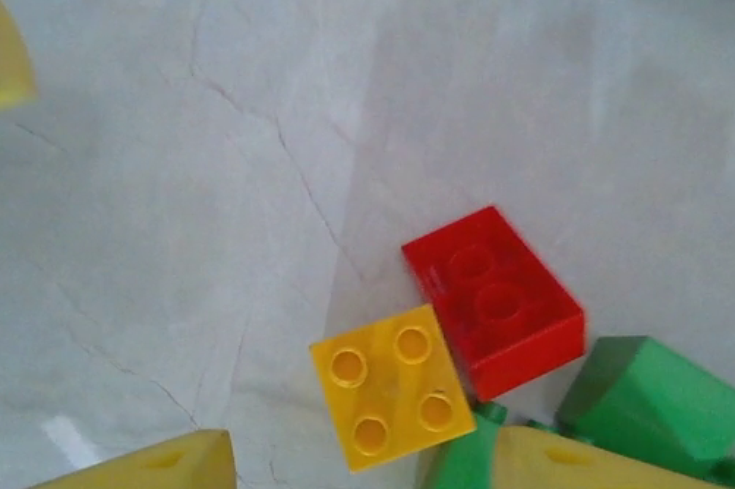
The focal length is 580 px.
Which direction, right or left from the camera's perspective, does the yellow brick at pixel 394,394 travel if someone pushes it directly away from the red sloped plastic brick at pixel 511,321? left
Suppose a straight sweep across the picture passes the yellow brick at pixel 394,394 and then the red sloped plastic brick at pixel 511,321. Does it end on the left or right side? right
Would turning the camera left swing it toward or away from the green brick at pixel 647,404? away from
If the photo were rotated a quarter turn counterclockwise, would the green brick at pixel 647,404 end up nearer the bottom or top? top
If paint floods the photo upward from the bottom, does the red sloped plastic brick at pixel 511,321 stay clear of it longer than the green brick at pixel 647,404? yes
